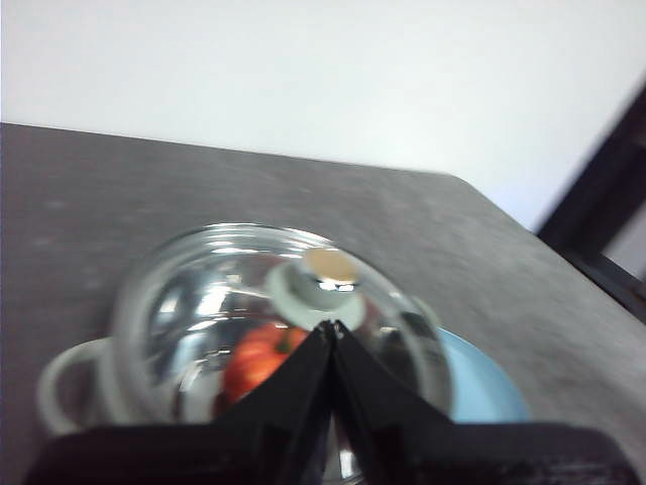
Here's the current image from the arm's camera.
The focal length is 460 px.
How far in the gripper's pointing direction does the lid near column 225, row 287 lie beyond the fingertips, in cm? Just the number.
22.2
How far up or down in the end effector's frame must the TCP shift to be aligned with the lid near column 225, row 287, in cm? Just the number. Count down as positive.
9.3
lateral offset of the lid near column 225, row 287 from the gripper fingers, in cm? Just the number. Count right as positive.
-8.6
